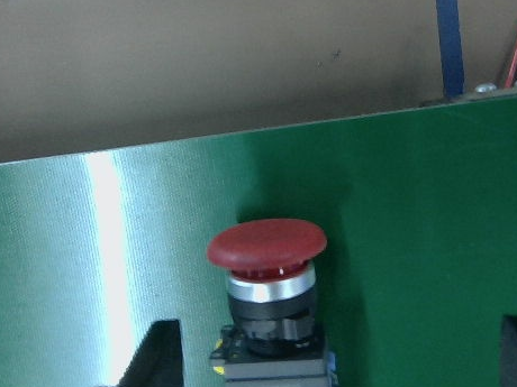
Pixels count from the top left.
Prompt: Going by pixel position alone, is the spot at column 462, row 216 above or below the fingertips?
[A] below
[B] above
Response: B

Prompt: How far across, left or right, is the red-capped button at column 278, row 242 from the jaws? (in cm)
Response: Left by 1.9 cm

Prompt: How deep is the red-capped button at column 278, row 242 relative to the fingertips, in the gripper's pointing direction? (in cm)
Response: 1.7 cm

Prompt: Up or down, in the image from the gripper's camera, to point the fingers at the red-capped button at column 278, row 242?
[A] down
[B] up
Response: B

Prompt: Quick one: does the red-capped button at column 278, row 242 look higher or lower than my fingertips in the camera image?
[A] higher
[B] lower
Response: A

